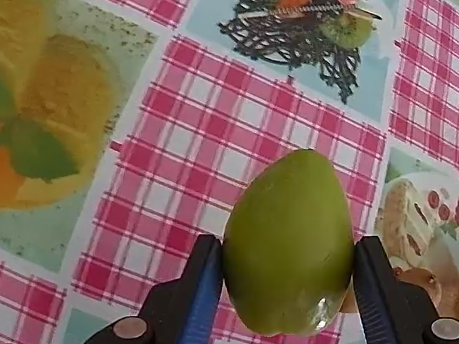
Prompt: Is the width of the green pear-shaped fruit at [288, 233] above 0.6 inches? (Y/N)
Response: Y

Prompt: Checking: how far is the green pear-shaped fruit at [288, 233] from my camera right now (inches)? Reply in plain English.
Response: About 4.2 inches.

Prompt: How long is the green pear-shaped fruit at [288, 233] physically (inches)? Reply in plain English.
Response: Best guess, 2.0 inches.

